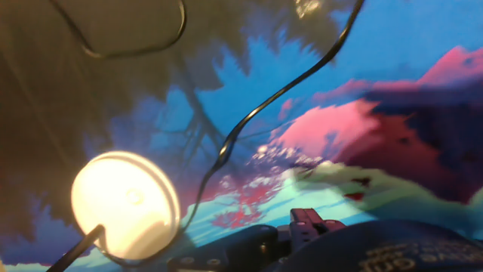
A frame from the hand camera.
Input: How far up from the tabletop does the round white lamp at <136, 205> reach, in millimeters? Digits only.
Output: 30
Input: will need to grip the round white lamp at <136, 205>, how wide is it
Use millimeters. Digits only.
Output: 141
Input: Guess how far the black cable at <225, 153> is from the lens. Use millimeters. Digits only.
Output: 396
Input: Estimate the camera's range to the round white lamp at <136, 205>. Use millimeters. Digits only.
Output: 411
